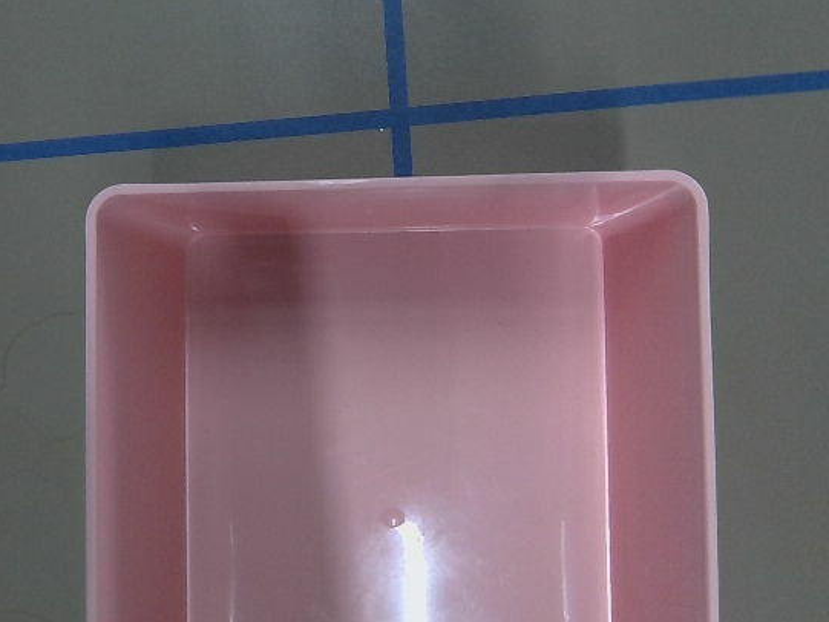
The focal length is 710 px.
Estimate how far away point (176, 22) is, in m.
0.397
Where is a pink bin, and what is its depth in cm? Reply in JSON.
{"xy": [402, 411], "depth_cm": 37.7}
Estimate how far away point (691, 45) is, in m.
0.373
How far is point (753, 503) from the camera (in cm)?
36.4
